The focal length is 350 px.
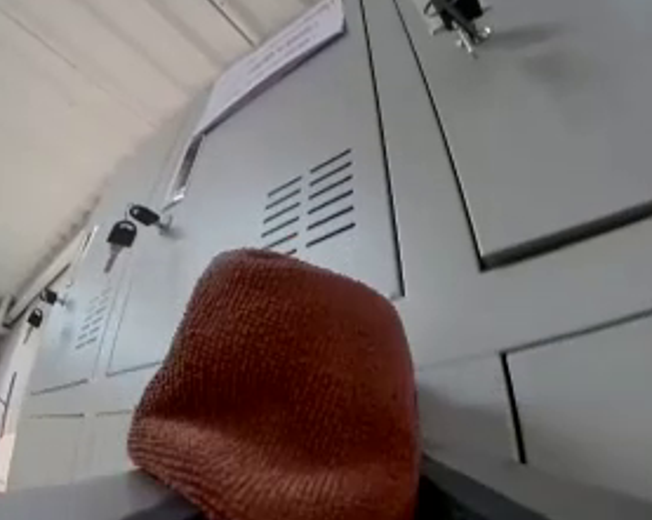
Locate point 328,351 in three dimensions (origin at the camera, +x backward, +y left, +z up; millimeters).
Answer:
(-80, 0, -21)

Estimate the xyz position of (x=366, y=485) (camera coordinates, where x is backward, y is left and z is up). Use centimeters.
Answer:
(-6.9, -0.8, -4.9)

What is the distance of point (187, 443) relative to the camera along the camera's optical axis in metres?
0.07

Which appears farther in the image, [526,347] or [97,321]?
[97,321]

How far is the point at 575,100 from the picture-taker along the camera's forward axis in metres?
0.12

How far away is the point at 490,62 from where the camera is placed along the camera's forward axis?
16.2 cm

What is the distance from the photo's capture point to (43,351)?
430 mm

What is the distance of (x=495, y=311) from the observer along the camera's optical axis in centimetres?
11.0

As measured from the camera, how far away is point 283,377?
0.246 ft

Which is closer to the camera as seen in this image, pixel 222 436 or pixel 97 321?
pixel 222 436

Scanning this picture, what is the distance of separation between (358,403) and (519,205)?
9.1 centimetres

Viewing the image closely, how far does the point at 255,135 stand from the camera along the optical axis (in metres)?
0.29

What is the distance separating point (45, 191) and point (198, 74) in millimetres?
1472

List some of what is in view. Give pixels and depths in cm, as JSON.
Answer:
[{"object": "cloth", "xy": [285, 431], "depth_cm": 7.2}]

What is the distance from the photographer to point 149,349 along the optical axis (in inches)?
9.31

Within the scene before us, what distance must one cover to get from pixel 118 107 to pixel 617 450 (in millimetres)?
2126

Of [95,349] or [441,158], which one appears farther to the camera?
[95,349]

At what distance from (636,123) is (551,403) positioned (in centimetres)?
10.7
